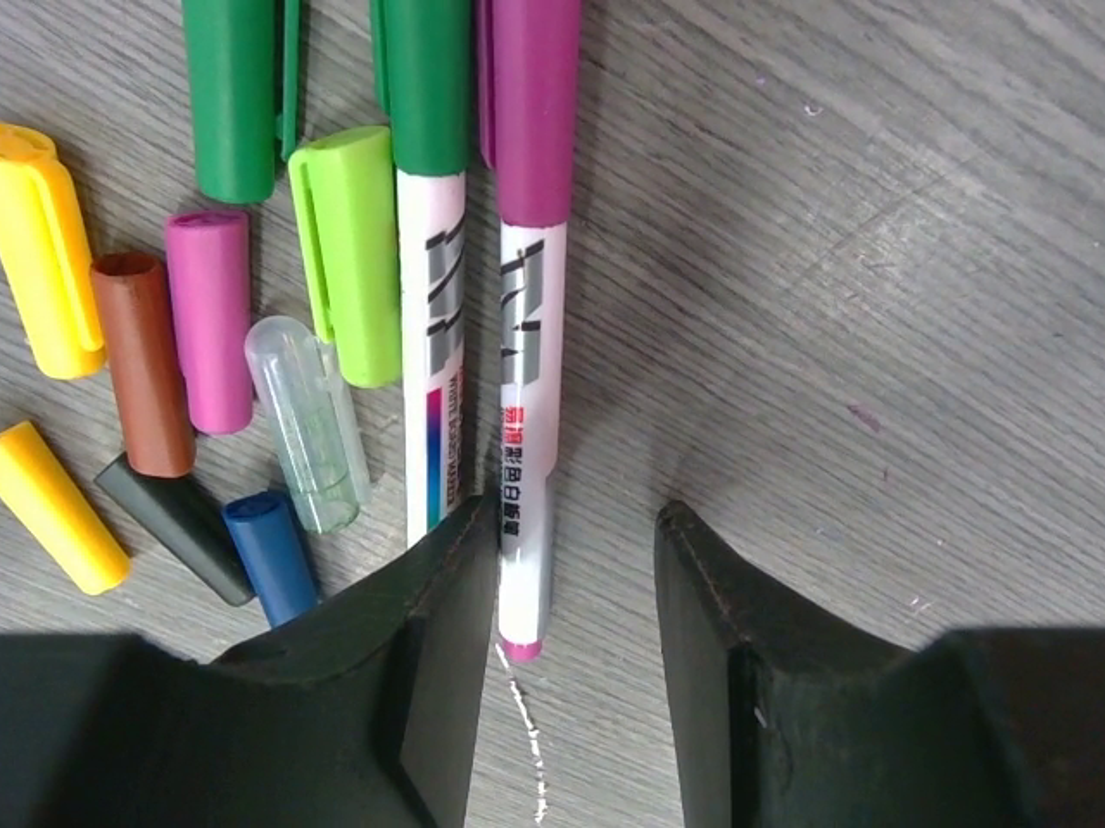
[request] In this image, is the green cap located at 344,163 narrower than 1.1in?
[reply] yes
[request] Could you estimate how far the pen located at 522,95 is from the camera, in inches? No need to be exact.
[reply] 4
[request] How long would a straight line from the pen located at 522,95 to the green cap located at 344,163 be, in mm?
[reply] 28
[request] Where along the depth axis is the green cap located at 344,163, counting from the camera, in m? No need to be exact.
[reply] 0.11
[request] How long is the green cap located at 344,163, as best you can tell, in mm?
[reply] 41
